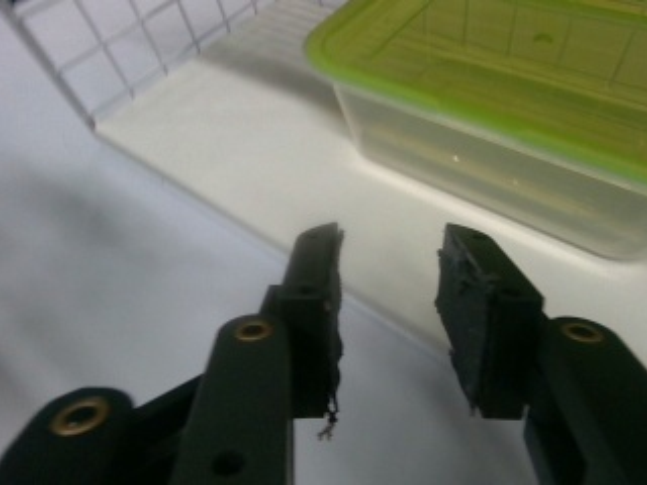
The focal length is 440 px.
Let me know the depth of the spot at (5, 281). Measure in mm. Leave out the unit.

201

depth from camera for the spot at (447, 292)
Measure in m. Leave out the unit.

0.105

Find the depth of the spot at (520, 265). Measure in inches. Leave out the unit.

6.0

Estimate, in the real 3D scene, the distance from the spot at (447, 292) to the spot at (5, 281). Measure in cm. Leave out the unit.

19.6

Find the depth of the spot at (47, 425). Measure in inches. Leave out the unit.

2.3

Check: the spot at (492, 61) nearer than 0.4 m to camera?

Yes

